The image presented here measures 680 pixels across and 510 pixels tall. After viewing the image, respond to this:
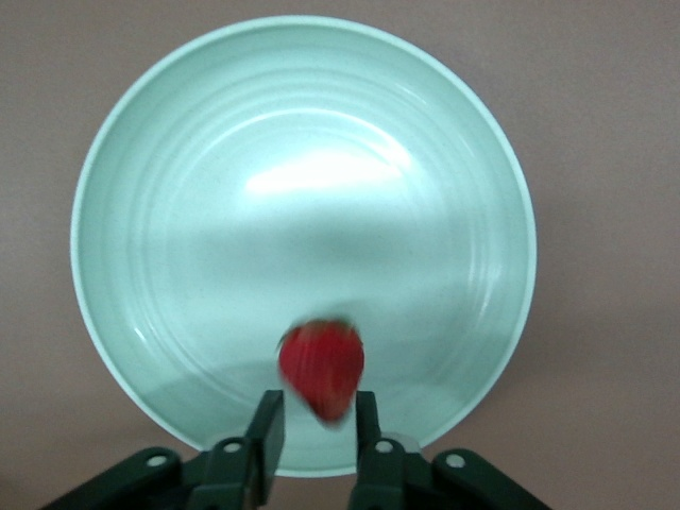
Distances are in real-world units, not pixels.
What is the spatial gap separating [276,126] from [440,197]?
8.0 cm

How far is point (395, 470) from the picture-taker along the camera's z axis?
0.348ft

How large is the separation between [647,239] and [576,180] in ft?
0.150

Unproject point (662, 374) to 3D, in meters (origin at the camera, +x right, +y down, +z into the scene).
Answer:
(0.160, 0.058, 0.205)

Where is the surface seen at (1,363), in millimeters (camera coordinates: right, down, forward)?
(-178, 54, 213)

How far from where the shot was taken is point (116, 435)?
21.8cm

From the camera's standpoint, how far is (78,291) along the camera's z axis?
17.6 cm

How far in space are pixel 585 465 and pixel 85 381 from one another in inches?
10.45

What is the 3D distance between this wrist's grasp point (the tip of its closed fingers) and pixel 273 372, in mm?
44

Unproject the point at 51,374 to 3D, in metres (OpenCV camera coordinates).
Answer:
(-0.153, 0.060, 0.213)

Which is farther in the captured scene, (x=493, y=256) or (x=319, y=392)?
(x=493, y=256)

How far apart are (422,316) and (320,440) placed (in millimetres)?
77

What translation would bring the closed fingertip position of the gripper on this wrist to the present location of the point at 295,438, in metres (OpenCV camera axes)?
(-0.013, 0.024, 0.033)

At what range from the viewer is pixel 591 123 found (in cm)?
18.7

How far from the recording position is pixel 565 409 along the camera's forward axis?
0.686ft

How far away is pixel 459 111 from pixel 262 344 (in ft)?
0.453

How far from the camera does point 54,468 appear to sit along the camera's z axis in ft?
0.728

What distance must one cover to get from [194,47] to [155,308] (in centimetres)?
11.6

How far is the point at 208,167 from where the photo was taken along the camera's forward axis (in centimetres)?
18.7

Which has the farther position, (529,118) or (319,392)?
(529,118)

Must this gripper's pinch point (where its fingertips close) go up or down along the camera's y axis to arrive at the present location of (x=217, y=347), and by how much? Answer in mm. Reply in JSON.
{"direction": "up", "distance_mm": 19}

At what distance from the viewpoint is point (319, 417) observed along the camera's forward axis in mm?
156

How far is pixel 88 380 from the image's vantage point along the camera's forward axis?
21.4cm

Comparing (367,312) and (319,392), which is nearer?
(319,392)

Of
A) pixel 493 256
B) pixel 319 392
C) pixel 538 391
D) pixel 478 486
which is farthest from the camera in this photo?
pixel 538 391

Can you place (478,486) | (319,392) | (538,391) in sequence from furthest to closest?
(538,391)
(319,392)
(478,486)

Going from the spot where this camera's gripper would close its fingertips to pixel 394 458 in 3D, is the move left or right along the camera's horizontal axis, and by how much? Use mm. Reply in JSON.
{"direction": "right", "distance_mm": 24}
